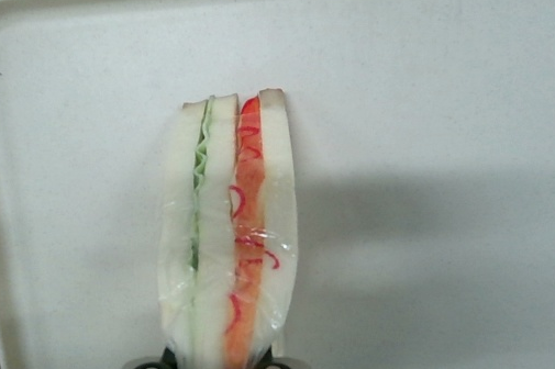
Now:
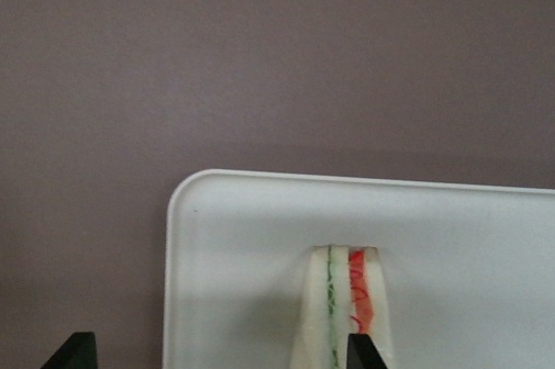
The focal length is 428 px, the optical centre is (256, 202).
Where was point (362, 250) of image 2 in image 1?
[257, 96]
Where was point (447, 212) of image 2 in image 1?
[390, 18]
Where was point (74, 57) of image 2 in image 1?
out of view
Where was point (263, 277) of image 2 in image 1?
[119, 163]
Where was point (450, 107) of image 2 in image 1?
out of view
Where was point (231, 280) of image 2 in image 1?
[73, 174]
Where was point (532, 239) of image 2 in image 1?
[536, 45]
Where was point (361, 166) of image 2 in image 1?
out of view
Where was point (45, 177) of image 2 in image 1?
out of view
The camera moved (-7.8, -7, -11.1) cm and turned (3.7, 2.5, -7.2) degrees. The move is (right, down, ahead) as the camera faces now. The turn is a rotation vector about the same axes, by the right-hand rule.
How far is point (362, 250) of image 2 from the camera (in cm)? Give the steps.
Same point in image 1: (257, 96)
Lens distortion: small
Corrected for the turn = (257, 96) rotated by (-3.7, -2.5, 7.2) degrees = (250, 125)
Shift in y = 125 − 250 = -125 px
Pixels from centre = 125 − 202 = -77 px
Depth = (focal length × move down − pixels from centre × move ahead) ÷ shift = (428 × (-7) − (-77) × (-11.1)) ÷ (-125) = (-2996 − 854.7) ÷ (-125) = -3850.7 ÷ (-125) = 30.8 cm
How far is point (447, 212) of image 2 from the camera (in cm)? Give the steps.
Same point in image 1: (390, 18)
Lens distortion: small
Corrected for the turn = (390, 18) rotated by (-3.7, -2.5, 7.2) degrees = (386, 68)
Shift in y = 68 − 212 = -144 px
Pixels from centre = 68 − 202 = -134 px
Depth = (focal length × move down − pixels from centre × move ahead) ÷ shift = (428 × (-7) − (-134) × (-11.1)) ÷ (-144) = (-2996 − 1487.4) ÷ (-144) = -4483.4 ÷ (-144) = 31.1 cm
